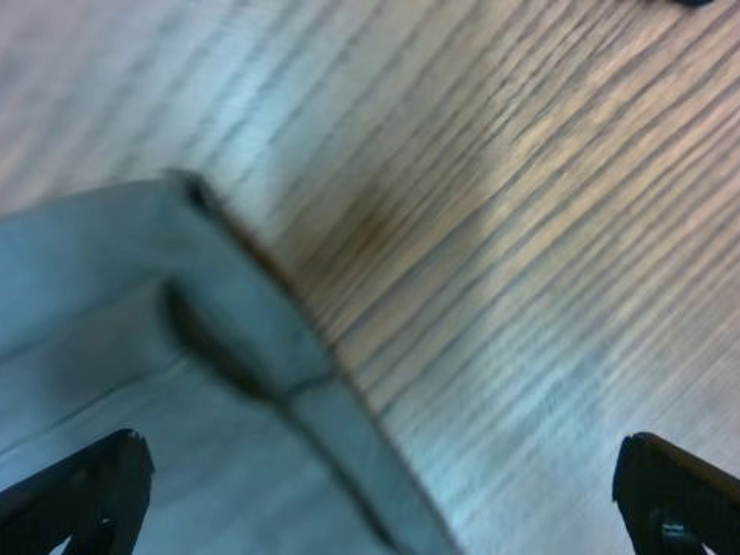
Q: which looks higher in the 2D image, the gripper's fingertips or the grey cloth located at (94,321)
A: the grey cloth located at (94,321)
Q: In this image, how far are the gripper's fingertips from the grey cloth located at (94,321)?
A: 10.6 centimeters
